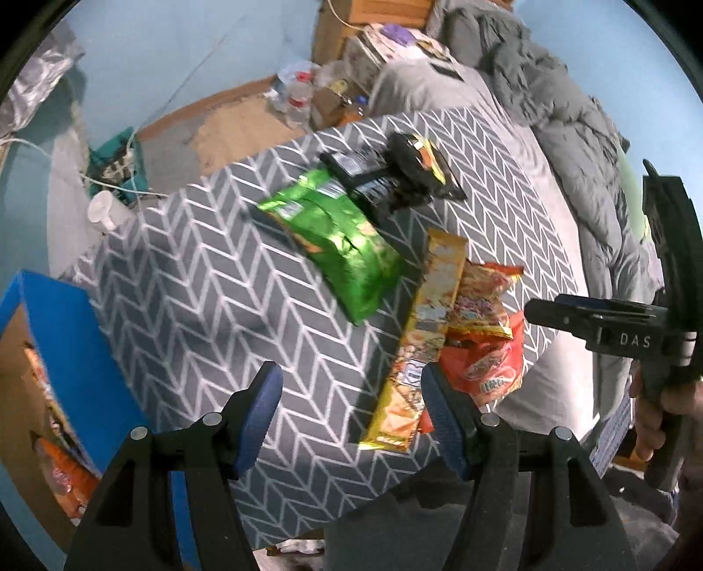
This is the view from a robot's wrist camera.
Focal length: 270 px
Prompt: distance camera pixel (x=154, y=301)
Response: 0.212 metres.

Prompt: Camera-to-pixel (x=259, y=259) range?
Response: The camera is 0.242 metres from pixel (x=259, y=259).

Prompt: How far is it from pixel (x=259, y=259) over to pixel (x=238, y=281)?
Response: Just about 0.029 metres.

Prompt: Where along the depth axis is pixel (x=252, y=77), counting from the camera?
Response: It's 0.926 metres away.

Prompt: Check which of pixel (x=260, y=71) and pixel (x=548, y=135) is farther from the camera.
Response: Probably pixel (x=260, y=71).

